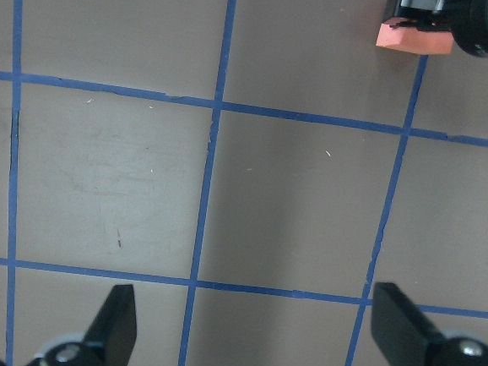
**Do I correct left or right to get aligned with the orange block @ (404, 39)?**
Hmm, right.

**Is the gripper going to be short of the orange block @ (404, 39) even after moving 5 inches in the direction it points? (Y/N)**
Y.

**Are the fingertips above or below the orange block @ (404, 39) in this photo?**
The fingertips appear below the orange block @ (404, 39) in the photo.

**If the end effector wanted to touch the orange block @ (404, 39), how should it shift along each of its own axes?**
The gripper should go 6.8 inches right, 5.7 inches up and 11.8 inches forward.

